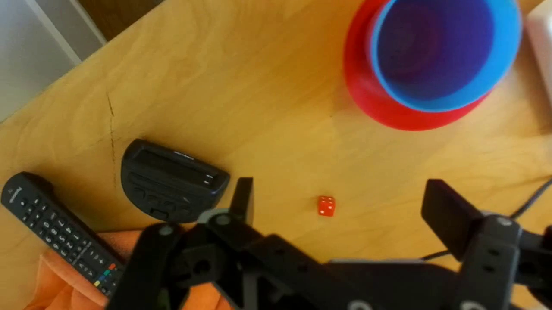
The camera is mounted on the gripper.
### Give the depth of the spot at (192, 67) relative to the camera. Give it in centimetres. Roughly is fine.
The spot at (192, 67) sits about 29 centimetres away.

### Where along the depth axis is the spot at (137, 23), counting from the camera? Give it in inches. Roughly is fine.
Roughly 11 inches.

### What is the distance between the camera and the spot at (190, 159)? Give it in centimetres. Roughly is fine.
The depth is 32 centimetres.

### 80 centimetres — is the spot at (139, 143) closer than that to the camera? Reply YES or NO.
YES

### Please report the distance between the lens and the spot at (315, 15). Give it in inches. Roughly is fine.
Close to 11 inches.

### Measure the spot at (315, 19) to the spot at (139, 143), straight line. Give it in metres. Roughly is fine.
It's about 0.20 metres.

